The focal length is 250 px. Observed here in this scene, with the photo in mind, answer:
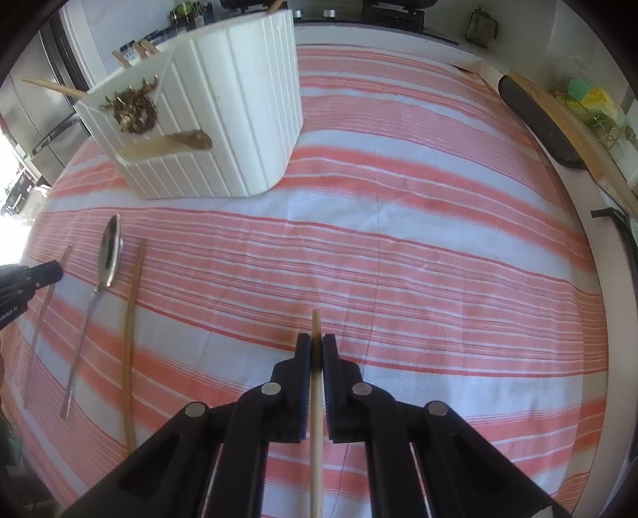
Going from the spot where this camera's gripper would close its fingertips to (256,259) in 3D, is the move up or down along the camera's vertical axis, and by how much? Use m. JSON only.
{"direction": "up", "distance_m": 0.047}

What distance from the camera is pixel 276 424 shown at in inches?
2.56

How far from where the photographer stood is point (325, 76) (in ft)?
0.871

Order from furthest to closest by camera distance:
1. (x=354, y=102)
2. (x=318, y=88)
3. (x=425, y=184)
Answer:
(x=318, y=88), (x=354, y=102), (x=425, y=184)

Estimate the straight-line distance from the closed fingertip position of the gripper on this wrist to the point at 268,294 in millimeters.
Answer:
41

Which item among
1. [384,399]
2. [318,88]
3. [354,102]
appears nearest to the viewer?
[384,399]

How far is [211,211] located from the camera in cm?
17.2

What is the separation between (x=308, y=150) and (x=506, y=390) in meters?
0.237

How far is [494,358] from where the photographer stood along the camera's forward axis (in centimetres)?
11.9

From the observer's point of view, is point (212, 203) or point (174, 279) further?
point (212, 203)

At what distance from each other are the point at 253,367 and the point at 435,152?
0.229m

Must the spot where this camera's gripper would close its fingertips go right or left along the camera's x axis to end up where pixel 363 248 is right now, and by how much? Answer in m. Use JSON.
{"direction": "right", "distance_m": 0.030}

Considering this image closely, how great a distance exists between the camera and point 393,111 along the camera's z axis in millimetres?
214

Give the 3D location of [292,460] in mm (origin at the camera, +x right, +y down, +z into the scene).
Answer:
(-12, 102, 106)

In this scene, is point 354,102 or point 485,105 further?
point 485,105

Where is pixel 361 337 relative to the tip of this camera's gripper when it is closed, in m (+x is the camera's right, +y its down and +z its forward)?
(0.025, -0.002, 0.003)

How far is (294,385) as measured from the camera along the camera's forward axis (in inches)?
3.15

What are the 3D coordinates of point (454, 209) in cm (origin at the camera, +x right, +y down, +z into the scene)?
(10.8, -5.1, 16.2)

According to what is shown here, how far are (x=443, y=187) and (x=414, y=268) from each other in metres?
0.084

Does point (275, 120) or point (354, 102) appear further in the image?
point (354, 102)

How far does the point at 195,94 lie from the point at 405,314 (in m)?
0.171

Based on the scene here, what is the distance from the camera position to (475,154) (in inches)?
7.44

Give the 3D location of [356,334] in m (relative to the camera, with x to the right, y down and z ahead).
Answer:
(0.023, 0.033, 0.133)

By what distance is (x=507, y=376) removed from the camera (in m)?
0.113

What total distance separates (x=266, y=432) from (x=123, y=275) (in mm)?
175

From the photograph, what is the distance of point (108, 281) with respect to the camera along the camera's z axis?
14.5 cm

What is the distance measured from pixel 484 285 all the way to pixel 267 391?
0.150 m
